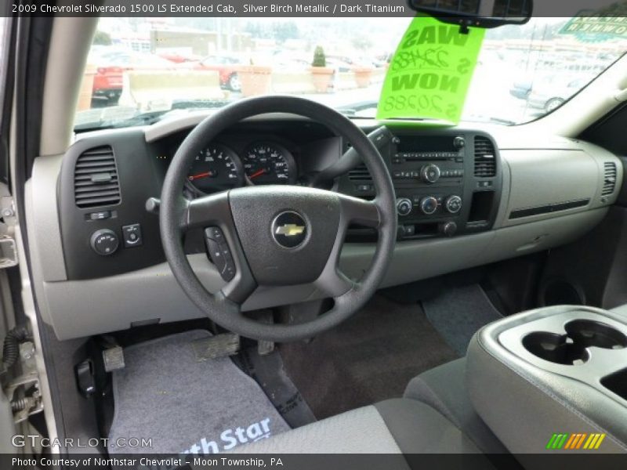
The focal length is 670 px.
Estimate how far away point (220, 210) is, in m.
1.007
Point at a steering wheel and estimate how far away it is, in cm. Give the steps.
Pixel: (277, 228)
Edge pixels: (161, 204), (392, 251)
Apparent span = sqrt((392 - 161)**2 + (251 - 204)**2) = 236 px
True span ~ 36.1 cm
Distance from the camera = focal length * true span / apparent span = 670 * 36.1 / 236 = 102.5 cm
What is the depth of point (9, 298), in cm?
125.1
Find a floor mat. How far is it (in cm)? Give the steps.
Pixel: (187, 400)
Edge pixels: (114, 388), (284, 422)
Apparent span = sqrt((284 - 114)**2 + (422 - 388)**2) = 173 px
True span ~ 37.9 cm
Distance from the camera = focal length * true span / apparent span = 670 * 37.9 / 173 = 146.8 cm
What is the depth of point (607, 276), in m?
1.734
